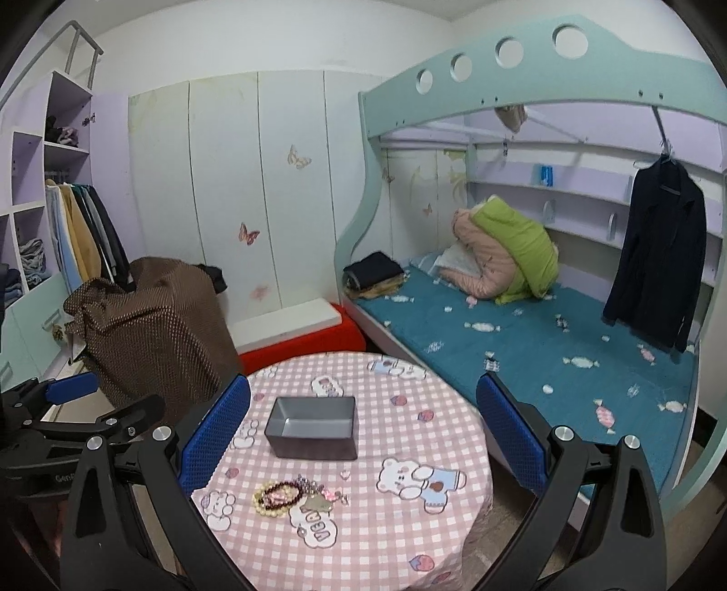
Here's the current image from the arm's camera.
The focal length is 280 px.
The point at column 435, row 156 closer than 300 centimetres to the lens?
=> Yes
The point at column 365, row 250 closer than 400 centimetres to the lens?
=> Yes
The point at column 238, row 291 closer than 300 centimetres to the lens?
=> Yes
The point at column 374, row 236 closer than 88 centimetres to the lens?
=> No
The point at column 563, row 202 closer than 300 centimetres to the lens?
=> Yes
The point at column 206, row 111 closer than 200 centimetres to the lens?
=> Yes
